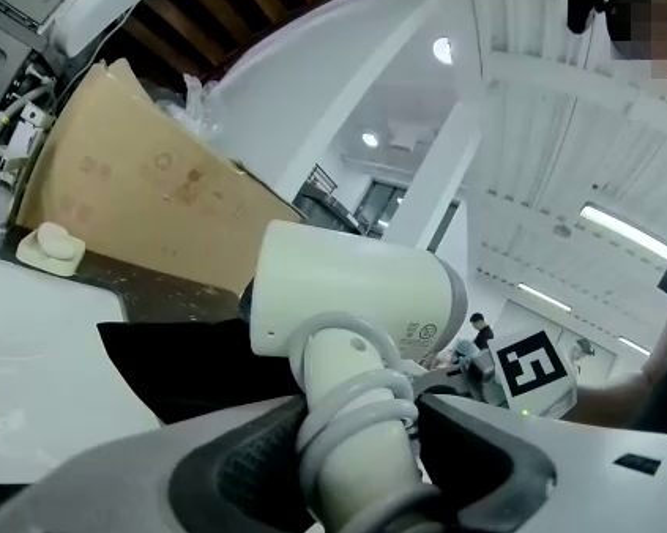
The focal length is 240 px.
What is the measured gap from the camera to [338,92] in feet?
2.72

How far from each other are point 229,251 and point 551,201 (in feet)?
10.26

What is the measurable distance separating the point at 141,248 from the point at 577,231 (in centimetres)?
368.1

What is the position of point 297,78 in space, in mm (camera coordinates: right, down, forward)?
(-205, -962, 1050)

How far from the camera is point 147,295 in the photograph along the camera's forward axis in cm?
33.9

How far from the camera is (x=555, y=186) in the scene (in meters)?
1.80

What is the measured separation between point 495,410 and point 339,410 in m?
0.07

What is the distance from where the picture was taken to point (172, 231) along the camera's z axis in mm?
429

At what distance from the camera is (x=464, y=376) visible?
0.713ft

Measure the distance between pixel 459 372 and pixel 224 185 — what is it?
508mm

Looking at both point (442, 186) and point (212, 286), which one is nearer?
point (212, 286)

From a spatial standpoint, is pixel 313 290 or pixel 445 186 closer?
pixel 313 290

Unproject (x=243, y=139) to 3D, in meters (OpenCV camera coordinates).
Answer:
(-0.443, -0.615, 1.068)

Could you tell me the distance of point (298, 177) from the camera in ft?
2.81

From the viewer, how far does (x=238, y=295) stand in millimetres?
636

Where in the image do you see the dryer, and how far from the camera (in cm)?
(353, 297), 11.4 cm

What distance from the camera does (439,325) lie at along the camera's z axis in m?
0.12

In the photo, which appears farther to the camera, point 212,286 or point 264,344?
point 212,286
